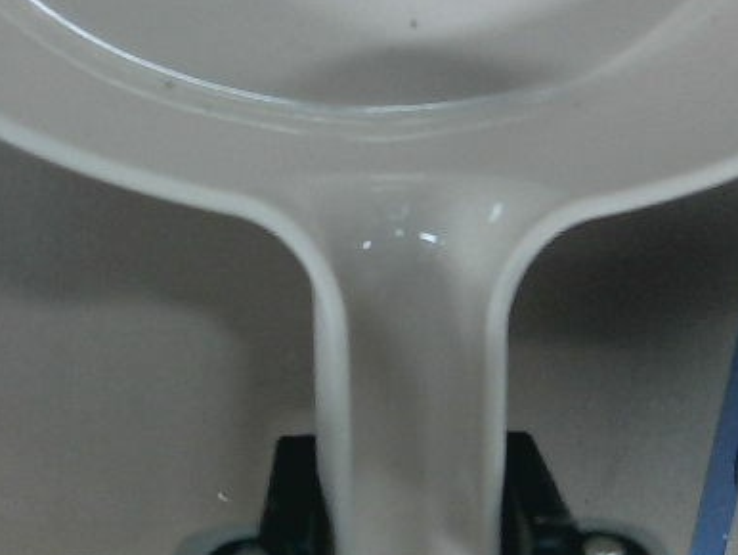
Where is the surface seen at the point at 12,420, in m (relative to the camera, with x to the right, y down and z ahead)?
(-0.084, 0.034, 0.204)

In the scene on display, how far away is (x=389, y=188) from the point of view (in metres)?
0.147

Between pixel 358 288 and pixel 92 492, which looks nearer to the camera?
pixel 358 288

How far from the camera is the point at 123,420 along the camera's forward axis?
0.679 ft

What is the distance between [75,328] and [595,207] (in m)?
0.122

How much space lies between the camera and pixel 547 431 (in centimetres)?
21.9

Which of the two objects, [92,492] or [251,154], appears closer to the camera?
[251,154]

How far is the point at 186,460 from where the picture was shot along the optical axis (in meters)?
0.210

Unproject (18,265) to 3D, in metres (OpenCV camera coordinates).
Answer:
(-0.080, -0.003, 0.198)

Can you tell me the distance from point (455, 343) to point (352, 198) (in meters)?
0.029

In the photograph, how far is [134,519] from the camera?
0.211 meters

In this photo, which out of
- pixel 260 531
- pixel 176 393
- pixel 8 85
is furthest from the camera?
pixel 176 393

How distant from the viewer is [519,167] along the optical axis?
6.14 inches

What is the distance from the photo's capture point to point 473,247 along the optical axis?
0.475 ft

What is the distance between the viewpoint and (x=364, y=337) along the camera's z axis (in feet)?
0.466

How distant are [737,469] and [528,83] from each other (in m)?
0.116

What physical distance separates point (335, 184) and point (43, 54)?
0.063 m

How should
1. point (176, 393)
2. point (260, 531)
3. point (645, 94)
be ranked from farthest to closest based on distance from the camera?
point (176, 393), point (645, 94), point (260, 531)

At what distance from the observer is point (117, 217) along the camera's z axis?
198 mm

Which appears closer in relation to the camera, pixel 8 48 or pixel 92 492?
pixel 8 48

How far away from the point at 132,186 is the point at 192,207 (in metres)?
0.066

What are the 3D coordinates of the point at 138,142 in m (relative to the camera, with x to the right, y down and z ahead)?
(-0.038, -0.022, 0.146)
